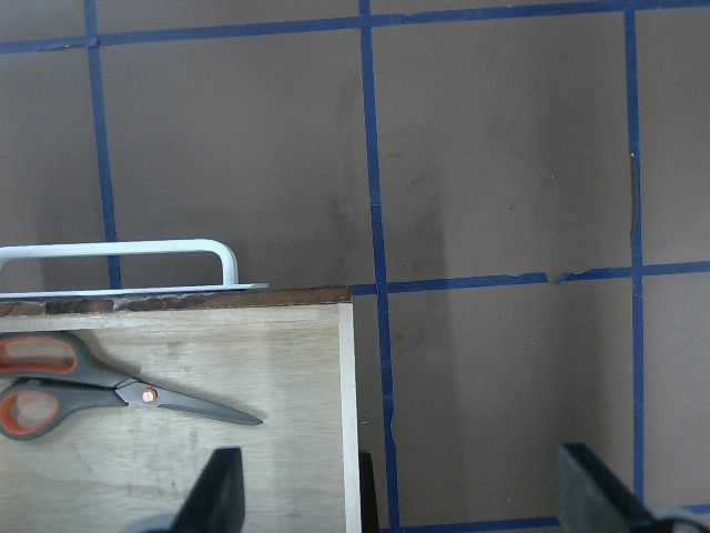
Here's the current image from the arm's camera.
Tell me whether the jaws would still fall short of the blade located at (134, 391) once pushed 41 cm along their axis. nope
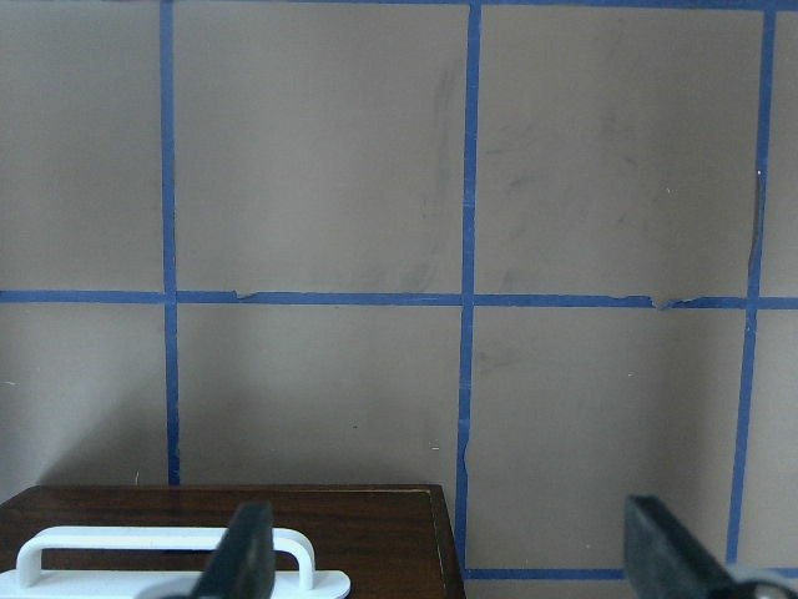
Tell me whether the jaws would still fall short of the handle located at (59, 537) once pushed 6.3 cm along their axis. yep
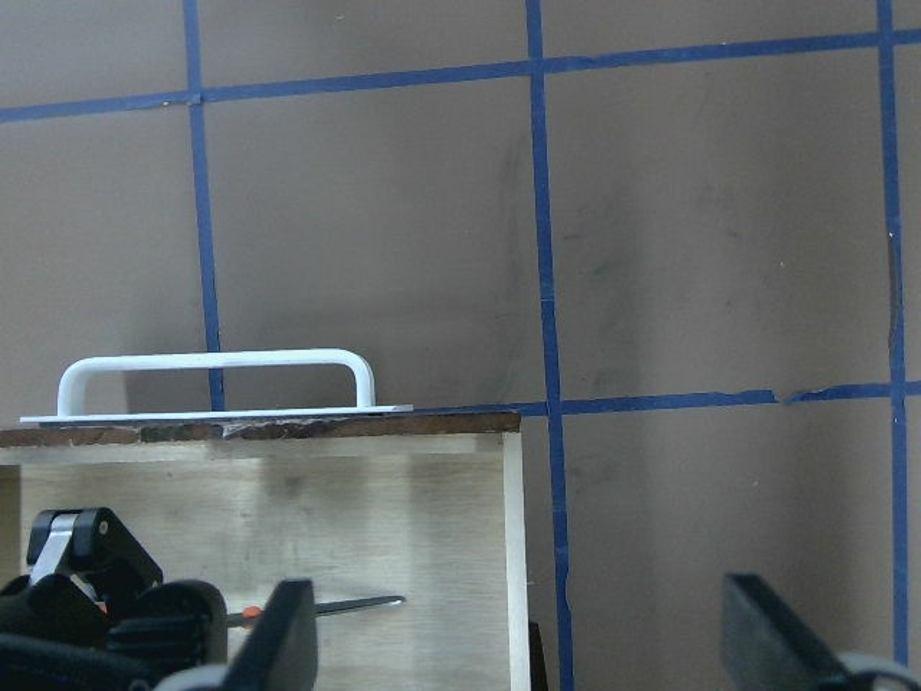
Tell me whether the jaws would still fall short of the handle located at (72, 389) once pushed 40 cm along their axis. nope
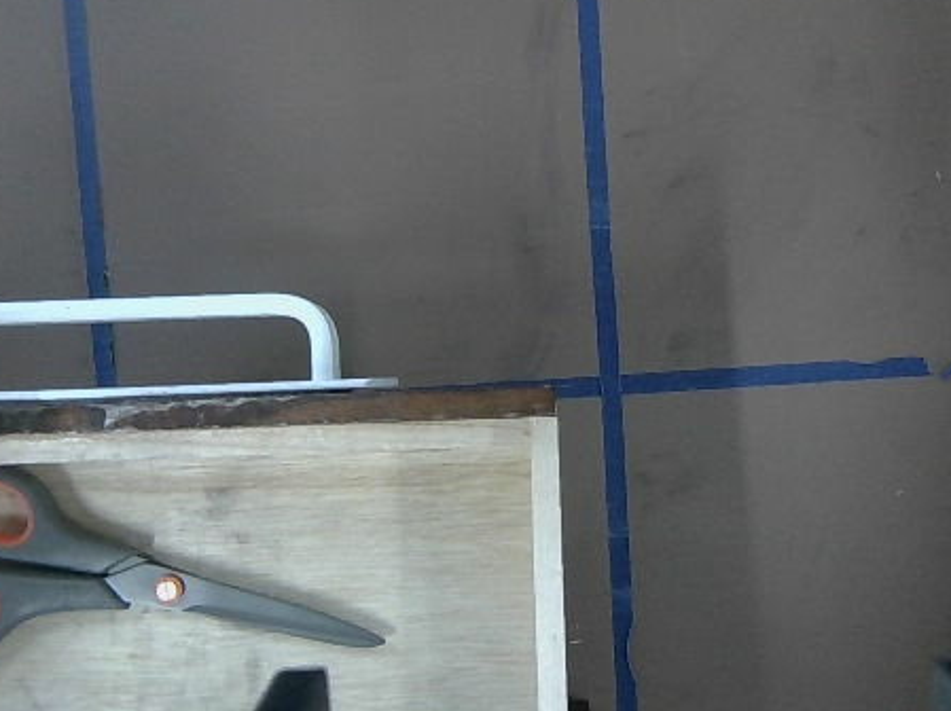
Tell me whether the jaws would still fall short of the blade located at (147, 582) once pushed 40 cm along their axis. nope
